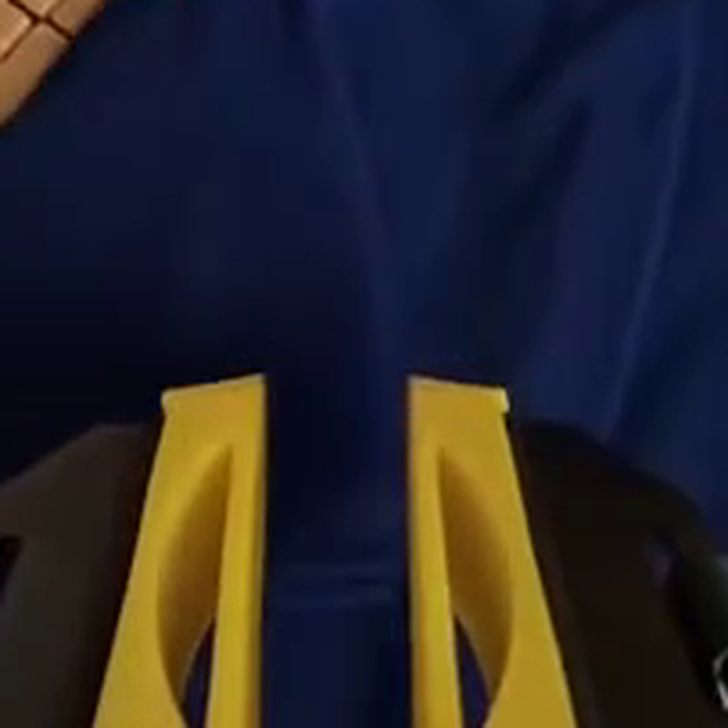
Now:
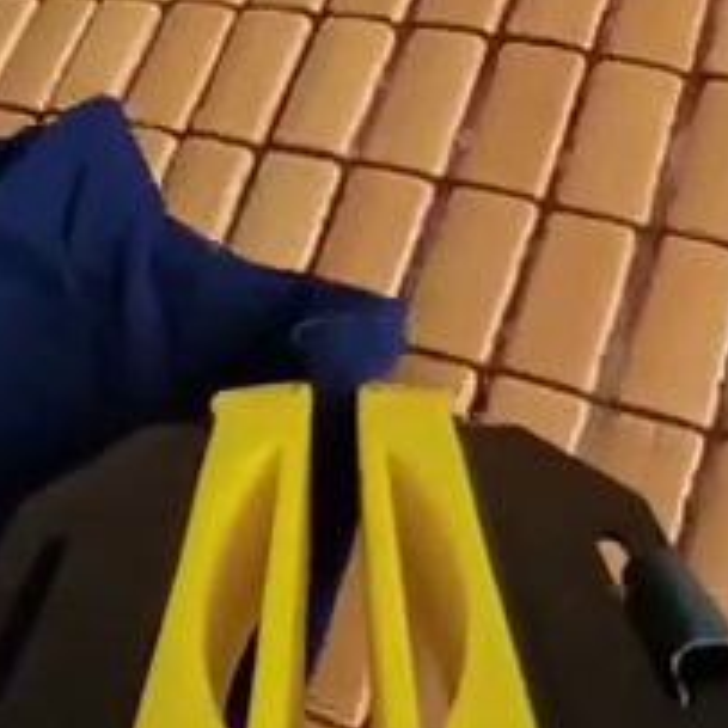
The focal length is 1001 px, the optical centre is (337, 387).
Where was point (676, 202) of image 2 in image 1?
out of view
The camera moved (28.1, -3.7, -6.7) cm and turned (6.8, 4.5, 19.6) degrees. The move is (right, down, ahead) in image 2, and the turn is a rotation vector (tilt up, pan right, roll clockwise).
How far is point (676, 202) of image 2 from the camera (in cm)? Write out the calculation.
Same point in image 1: out of view, so can't triangulate
Estimated depth ≈ 23.9 cm
